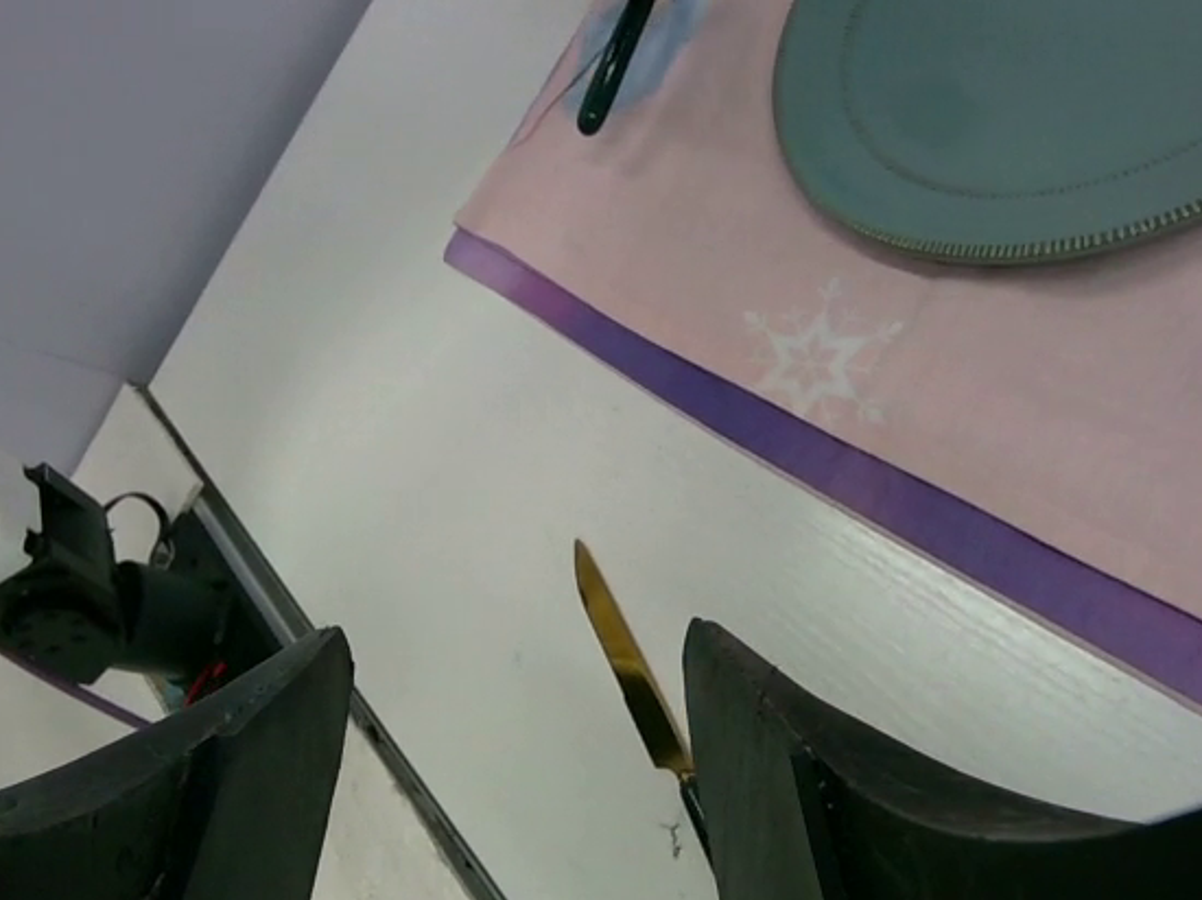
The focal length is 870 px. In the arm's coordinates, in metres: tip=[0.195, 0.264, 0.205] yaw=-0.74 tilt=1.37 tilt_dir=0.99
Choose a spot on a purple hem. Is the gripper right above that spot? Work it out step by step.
Purple hem: at (1126, 623)
Spot straight below the gripper: (868, 774)
Offset right in the image: about 0.080 m
Offset up in the image: about 0.032 m
Image right, in the arm's axes = (cos(yaw), sin(yaw)) = (cos(-0.74), sin(-0.74)) = (0.738, -0.674)
Image up, in the arm's axes = (-sin(yaw), cos(yaw)) = (0.674, 0.738)
Move = offset right * image right + offset up * image up = 0.080 * (0.738, -0.674) + 0.032 * (0.674, 0.738) = (0.081, -0.030) m
Goal = tip + move = (0.195, 0.264) + (0.081, -0.030) = (0.276, 0.234) m
Length of the move = sqrt(0.081^2 + (-0.030)^2) = 0.086 m
Lined up (within 0.02 m)? 0.086 >= 0.02, so no
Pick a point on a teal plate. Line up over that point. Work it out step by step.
Teal plate: at (982, 132)
Spot straight below the gripper: (868, 774)
Offset right in the image: about 0.083 m
Offset up in the image: about 0.210 m
Image right, in the arm's axes = (cos(yaw), sin(yaw)) = (cos(-0.74), sin(-0.74)) = (0.738, -0.674)
Image up, in the arm's axes = (-sin(yaw), cos(yaw)) = (0.674, 0.738)
Move = offset right * image right + offset up * image up = 0.083 * (0.738, -0.674) + 0.210 * (0.674, 0.738) = (0.203, 0.099) m
Goal = tip + move = (0.195, 0.264) + (0.203, 0.099) = (0.398, 0.363) m
Length of the move = sqrt(0.203^2 + 0.099^2) = 0.226 m
Lined up already (within 0.02 m)? 0.226 >= 0.02, so no
